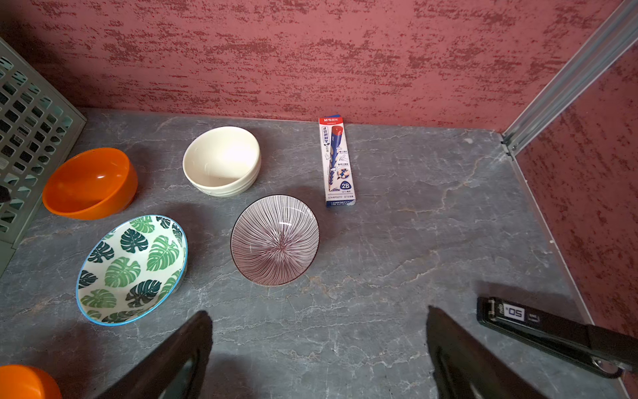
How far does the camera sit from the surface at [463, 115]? ~45.9 centimetres
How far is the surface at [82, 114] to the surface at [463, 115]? ~80.1 centimetres
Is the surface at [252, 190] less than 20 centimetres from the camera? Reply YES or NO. NO
